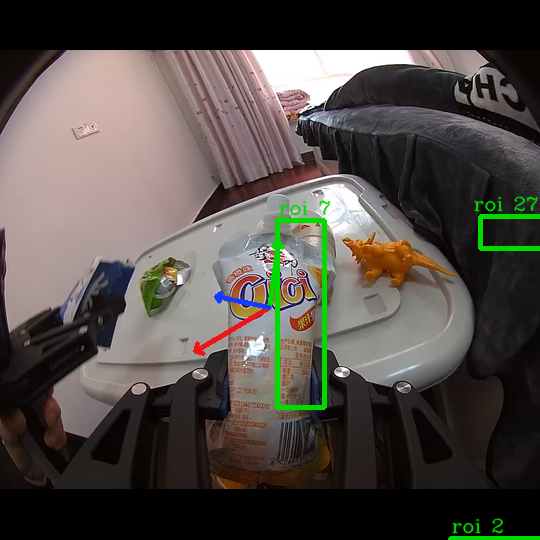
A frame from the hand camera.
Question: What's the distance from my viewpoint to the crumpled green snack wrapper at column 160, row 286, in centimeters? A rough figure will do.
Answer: about 30 centimeters

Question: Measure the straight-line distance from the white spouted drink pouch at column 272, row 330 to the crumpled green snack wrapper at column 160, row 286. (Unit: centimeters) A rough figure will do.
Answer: about 28 centimeters

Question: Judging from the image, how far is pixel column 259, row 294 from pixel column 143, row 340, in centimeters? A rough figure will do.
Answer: about 28 centimeters

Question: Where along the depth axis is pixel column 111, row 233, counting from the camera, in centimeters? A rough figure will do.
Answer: about 70 centimeters

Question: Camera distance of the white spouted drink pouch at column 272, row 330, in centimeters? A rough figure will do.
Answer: about 8 centimeters

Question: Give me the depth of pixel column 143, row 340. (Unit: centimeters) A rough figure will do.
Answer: about 27 centimeters

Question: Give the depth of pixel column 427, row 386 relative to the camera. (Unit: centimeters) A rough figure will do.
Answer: about 12 centimeters

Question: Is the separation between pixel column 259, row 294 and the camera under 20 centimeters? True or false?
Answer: true

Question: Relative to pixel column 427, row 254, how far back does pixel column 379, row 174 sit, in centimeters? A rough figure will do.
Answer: about 10 centimeters

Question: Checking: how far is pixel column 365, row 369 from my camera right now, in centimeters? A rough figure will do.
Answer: about 14 centimeters

